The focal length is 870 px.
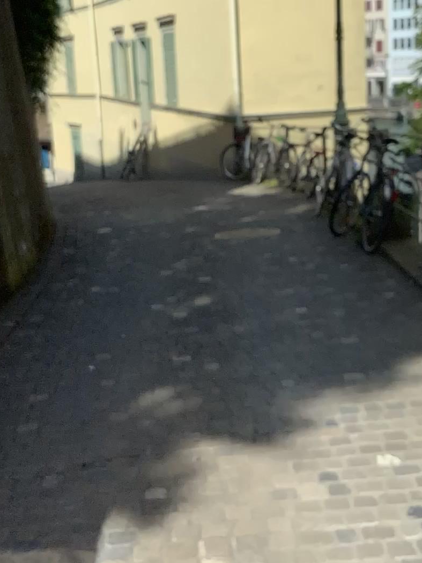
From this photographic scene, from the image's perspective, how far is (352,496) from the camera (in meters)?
3.00

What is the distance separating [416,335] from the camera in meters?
4.76

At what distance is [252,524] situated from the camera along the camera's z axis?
2881mm

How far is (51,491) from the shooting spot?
128 inches

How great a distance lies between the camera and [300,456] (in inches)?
132

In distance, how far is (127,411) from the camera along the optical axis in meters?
4.00

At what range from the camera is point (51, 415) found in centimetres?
404
